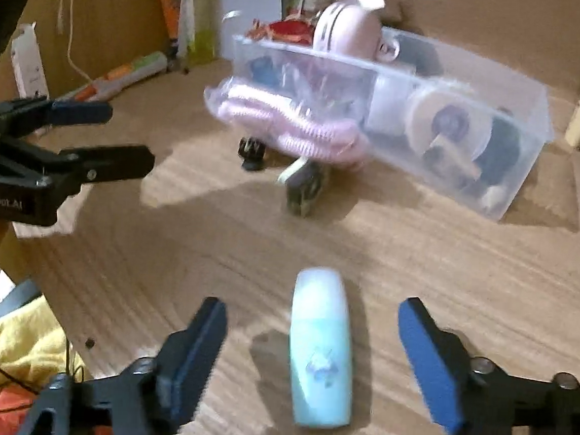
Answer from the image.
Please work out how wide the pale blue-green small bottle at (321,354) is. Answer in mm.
About 25 millimeters across.

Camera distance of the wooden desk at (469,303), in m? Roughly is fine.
Its depth is about 0.15 meters.

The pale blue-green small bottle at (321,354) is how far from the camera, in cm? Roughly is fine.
11 centimeters or so.

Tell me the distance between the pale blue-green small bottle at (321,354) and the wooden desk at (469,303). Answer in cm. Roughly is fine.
That's roughly 9 centimeters.

